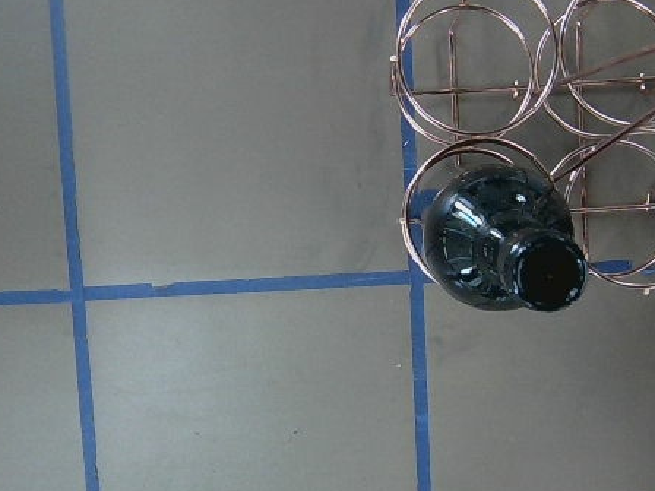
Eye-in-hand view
> Pixel (331,478) is how far from pixel (373,184)? I need it in centimetres. Round it.
22
> Could you estimate how far pixel (331,478) is from the camera? I need it in centimetres. Round it.
50
> Give the depth of pixel (15,98) relative to the camera. I need it in centimetres. Round it.
50
> From the camera, how far is pixel (174,165)? I need it in centimetres. Round it.
49
